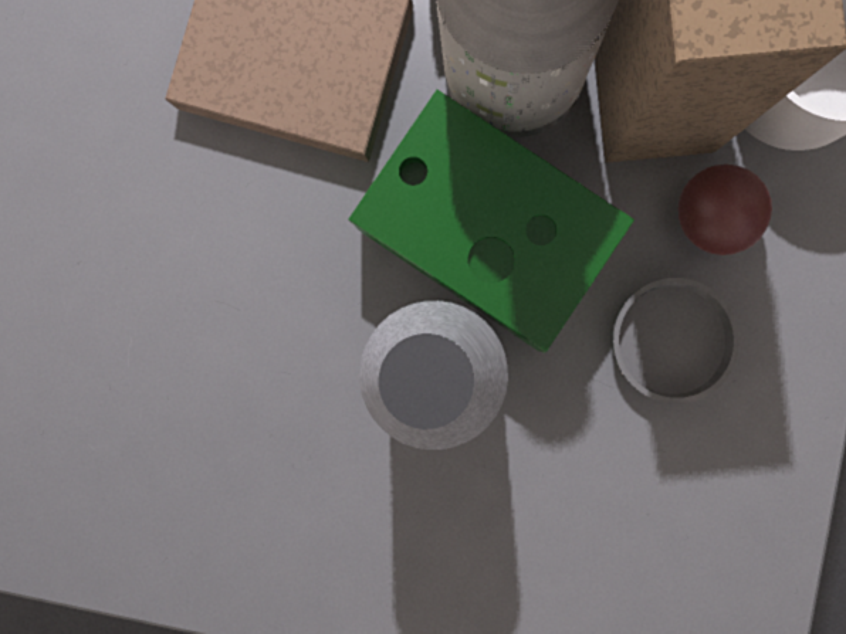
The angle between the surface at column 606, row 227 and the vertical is 90 deg.
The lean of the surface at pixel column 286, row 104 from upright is 90 deg.
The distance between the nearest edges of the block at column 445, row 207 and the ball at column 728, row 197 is 0.03 meters.
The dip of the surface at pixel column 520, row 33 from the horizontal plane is 60 deg.
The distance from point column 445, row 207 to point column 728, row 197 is 0.13 meters.
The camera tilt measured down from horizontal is 86 deg.
